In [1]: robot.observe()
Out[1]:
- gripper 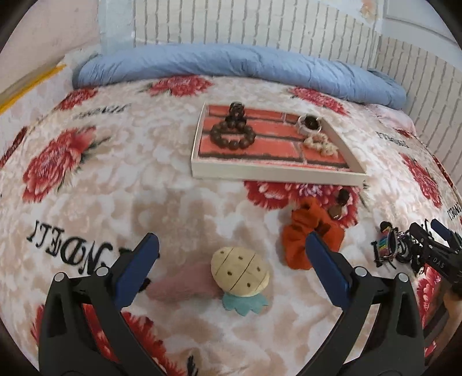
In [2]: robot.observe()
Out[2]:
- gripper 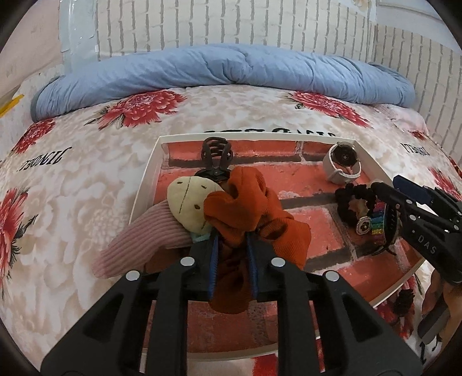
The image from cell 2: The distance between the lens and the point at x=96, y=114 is 15.6 in.
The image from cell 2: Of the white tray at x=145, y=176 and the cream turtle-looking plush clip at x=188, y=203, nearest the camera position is the cream turtle-looking plush clip.
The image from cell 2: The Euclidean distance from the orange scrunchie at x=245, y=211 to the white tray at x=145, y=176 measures 4.6 in.
